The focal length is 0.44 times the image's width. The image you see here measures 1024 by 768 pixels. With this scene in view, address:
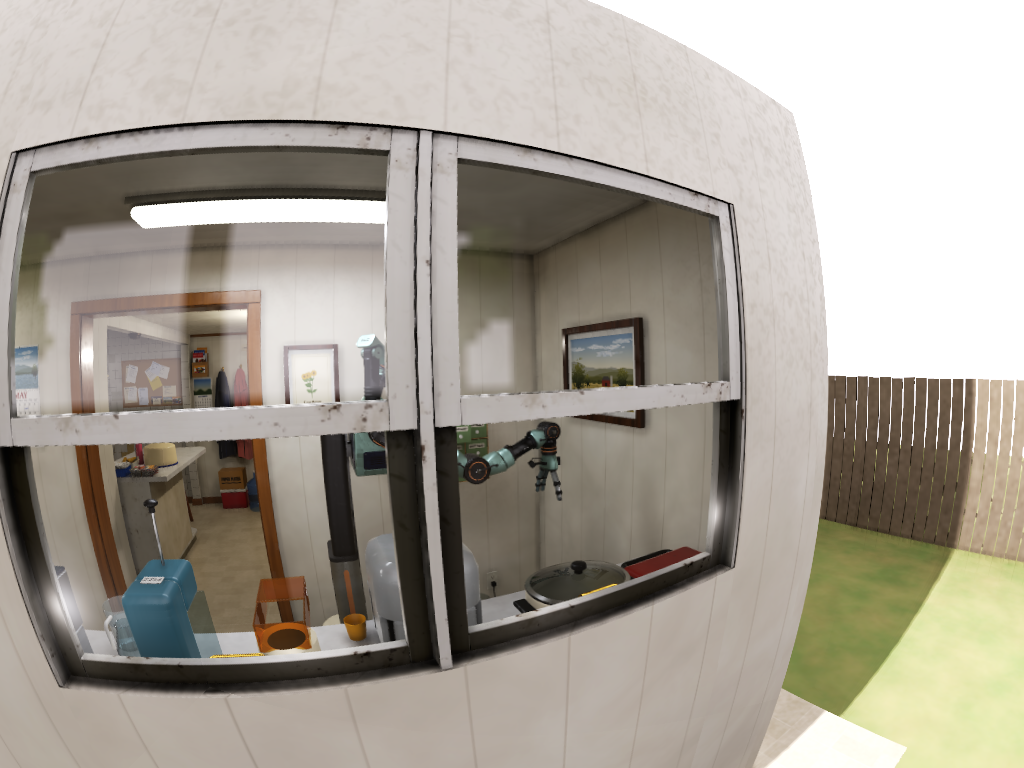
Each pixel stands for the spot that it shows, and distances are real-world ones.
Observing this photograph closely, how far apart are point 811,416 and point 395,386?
1085 millimetres

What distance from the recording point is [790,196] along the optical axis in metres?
1.003

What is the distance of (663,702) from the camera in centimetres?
84.7

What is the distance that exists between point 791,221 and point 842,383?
176.16 inches

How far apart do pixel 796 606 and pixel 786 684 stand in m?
1.588

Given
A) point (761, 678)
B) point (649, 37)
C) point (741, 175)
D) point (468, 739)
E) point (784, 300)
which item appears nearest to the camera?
point (468, 739)

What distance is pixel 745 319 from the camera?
35.20 inches

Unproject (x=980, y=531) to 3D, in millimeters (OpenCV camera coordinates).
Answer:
(4687, 1476, 2522)

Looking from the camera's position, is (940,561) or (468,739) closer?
(468,739)

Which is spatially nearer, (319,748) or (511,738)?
(319,748)

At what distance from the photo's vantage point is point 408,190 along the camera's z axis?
1.939 feet

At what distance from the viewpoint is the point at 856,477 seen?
402.4cm

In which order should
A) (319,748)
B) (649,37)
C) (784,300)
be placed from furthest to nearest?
(784,300)
(649,37)
(319,748)

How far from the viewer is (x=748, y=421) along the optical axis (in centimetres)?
90.5

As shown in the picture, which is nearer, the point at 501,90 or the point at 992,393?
the point at 501,90

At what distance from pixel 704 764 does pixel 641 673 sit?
705 millimetres

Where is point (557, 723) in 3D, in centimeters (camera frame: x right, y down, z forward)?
(9.2, 68.3, 71.8)

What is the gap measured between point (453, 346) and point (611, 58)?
68.8 cm

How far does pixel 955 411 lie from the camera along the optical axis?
291.3 cm

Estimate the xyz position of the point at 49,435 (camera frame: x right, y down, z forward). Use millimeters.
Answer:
(-634, 71, 375)

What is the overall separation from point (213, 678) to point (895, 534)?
5721 millimetres

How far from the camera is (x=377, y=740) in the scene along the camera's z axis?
1.864 feet

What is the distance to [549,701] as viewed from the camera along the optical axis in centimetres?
70.7
